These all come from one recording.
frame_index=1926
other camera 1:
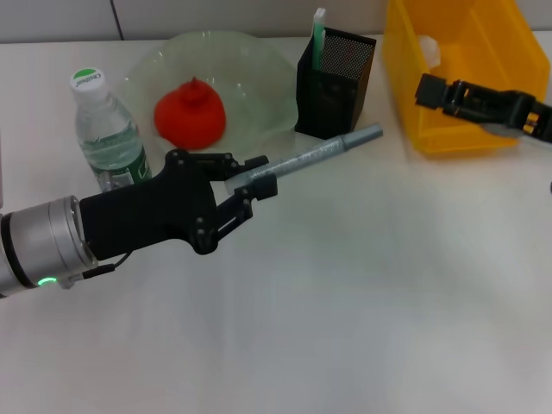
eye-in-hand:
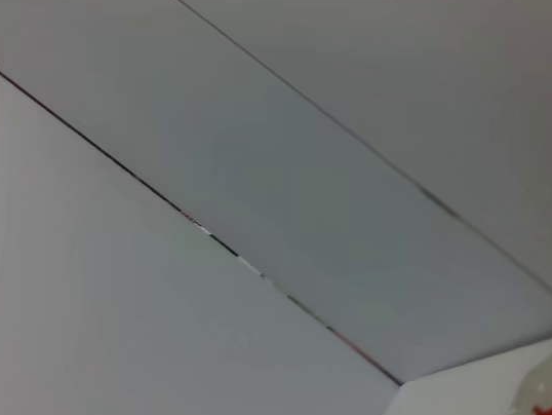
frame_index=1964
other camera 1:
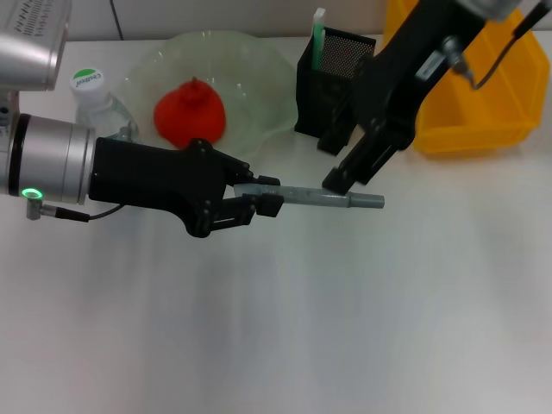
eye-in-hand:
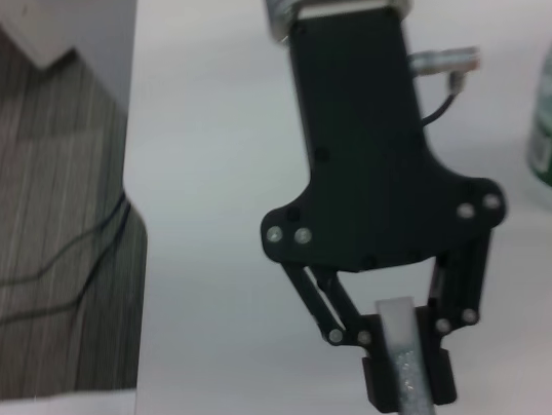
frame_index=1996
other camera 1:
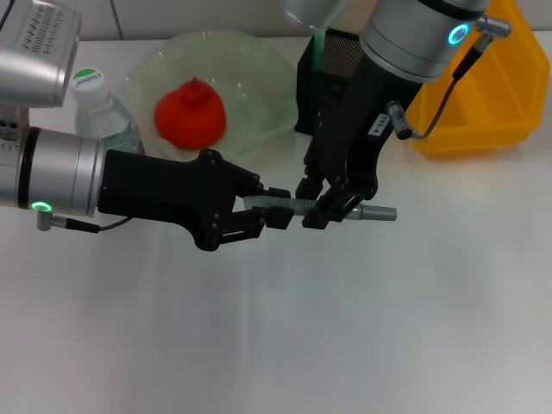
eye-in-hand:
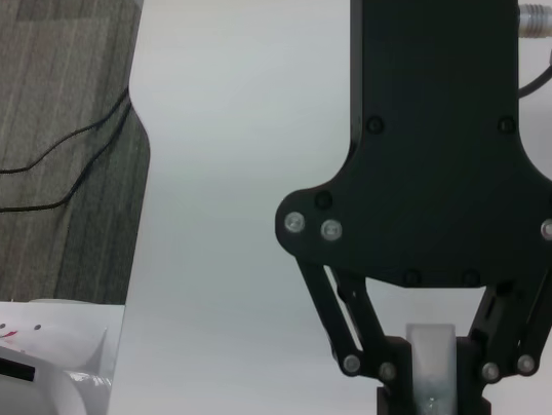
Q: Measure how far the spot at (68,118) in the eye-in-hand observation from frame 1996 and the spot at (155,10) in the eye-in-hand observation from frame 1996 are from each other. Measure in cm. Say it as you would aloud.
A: One hundred seventeen centimetres.
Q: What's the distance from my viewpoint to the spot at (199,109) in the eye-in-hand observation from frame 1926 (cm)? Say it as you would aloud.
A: Seventy-four centimetres.
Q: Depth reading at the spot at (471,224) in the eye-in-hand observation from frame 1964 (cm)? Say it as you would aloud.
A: Twenty-one centimetres.
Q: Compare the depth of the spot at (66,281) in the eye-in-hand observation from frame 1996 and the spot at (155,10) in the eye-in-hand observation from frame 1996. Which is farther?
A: The spot at (66,281) in the eye-in-hand observation from frame 1996.
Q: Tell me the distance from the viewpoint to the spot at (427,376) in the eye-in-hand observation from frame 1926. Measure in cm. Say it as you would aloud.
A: Ninety centimetres.
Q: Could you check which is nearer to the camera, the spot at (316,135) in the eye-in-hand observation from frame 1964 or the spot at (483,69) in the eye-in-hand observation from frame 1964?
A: The spot at (316,135) in the eye-in-hand observation from frame 1964.
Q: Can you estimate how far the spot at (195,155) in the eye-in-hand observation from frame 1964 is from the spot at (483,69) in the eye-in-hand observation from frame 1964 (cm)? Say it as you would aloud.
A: Twenty-three centimetres.
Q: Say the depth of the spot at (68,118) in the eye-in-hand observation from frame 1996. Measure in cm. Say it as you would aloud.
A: One hundred fifty-five centimetres.
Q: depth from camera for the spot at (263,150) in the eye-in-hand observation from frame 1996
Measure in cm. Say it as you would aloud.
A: Forty centimetres.
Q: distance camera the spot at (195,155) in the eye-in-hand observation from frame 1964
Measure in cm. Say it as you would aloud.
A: Fifty centimetres.
